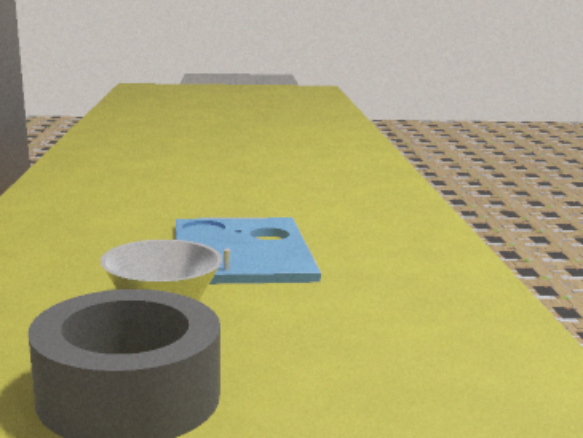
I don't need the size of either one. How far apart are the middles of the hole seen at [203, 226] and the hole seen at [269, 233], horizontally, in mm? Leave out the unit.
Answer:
68
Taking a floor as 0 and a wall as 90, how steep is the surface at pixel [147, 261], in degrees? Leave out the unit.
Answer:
62
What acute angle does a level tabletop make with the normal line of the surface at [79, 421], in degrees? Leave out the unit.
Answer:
0
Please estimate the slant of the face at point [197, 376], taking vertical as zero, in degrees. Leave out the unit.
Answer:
0
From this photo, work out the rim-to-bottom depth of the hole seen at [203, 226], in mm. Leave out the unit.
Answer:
5
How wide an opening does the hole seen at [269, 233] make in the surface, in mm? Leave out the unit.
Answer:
39
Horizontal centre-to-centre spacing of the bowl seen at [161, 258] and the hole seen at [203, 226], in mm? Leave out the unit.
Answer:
185
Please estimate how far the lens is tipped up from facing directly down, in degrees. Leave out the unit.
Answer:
73
